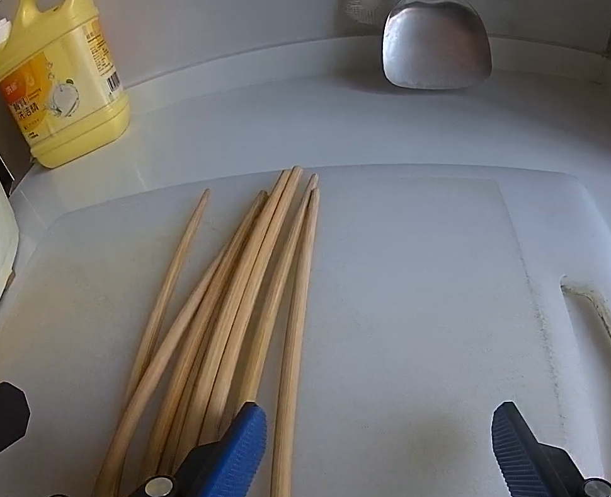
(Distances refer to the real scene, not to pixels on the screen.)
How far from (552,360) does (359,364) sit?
0.250 ft

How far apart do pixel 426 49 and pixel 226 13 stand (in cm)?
21.4

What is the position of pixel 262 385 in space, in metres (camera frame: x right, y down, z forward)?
(-0.017, 0.051, 0.140)

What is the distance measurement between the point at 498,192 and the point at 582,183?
63 millimetres

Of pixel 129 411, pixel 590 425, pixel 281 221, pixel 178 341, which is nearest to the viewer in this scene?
pixel 590 425

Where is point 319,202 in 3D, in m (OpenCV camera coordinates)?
(0.007, -0.025, 0.209)

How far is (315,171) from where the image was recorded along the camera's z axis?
22.9cm

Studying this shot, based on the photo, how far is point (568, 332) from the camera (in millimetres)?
129

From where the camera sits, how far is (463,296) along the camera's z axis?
15.1 cm

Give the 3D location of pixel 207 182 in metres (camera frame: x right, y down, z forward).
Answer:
(-0.065, -0.044, 0.248)

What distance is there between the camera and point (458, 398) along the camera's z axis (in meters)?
0.122

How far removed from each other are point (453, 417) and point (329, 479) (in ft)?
0.160

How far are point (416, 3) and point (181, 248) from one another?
26.6cm

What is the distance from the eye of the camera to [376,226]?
0.188 metres

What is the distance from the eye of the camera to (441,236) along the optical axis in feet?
0.580

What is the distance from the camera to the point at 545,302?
5.57 inches

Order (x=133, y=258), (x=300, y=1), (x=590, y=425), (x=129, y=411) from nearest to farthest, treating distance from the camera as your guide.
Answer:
(x=590, y=425), (x=129, y=411), (x=133, y=258), (x=300, y=1)

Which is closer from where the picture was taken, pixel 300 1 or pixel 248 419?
pixel 248 419

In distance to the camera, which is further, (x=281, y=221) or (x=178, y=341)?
(x=281, y=221)

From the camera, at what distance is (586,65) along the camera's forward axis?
31.9 cm

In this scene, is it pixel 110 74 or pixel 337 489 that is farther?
pixel 110 74

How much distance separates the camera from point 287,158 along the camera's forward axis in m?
0.267
